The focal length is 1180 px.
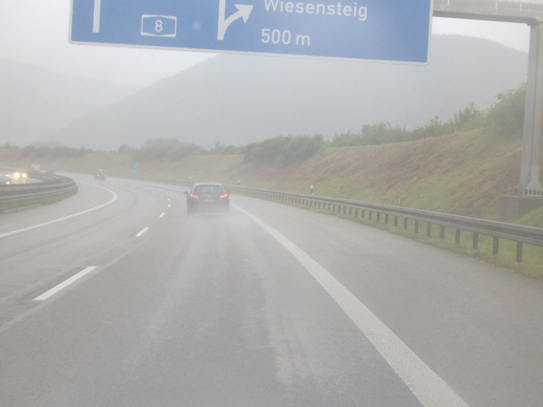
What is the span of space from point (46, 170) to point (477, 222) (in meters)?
13.3

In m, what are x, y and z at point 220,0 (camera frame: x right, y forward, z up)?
(-1.54, 35.84, 6.12)

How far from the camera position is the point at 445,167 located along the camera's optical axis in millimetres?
36393

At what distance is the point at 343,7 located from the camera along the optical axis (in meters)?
36.1

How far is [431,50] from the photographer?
3618 cm

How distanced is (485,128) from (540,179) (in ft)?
7.33

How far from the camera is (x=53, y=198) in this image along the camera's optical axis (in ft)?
117

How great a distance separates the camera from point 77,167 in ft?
118

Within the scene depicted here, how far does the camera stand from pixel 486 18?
1416 inches

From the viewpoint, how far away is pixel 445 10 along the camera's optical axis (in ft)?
118

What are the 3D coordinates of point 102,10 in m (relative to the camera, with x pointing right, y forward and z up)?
(-5.10, 35.68, 5.78)

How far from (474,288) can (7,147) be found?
48.7ft

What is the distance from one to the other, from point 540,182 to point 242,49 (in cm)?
1006

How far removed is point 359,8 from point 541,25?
18.0ft

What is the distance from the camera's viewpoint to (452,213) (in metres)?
36.3

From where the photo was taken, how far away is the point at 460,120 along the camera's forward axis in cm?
3625

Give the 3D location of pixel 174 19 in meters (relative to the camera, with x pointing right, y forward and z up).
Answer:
(-2.94, 35.79, 5.53)

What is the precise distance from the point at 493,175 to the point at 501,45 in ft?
12.9
